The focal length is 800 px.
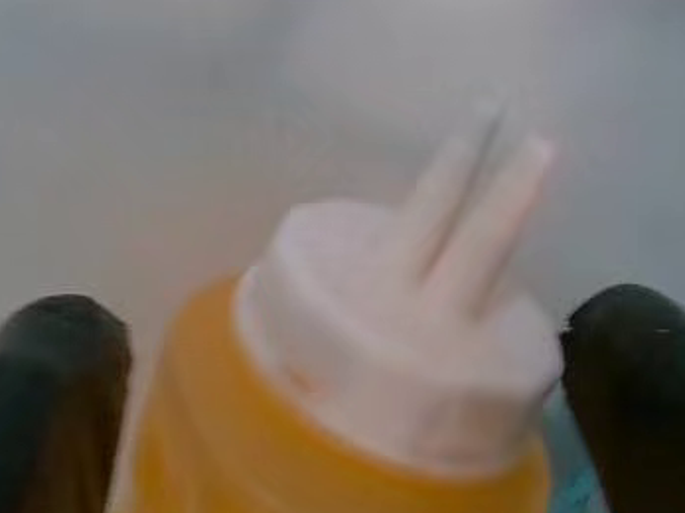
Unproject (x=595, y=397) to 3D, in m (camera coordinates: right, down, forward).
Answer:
(0.026, 0.015, 0.085)

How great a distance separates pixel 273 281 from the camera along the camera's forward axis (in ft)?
0.265

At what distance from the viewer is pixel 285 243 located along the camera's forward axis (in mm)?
83

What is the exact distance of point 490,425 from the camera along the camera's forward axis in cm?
8.2

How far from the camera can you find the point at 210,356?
0.264 ft

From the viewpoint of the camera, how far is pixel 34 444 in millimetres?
63

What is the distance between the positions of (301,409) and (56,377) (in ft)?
0.076

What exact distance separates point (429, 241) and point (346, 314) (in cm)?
1.6

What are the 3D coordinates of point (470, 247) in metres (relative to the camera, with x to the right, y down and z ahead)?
(0.014, -0.001, 0.090)

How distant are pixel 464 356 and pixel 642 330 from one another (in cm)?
1.8

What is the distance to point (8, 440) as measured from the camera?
0.203 ft

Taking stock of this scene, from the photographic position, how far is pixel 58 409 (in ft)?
0.219

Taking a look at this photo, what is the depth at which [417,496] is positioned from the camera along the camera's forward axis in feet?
0.260

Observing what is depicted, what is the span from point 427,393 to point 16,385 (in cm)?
3.8

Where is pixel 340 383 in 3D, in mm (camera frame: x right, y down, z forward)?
(0, 12, 77)

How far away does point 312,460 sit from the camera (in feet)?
0.249
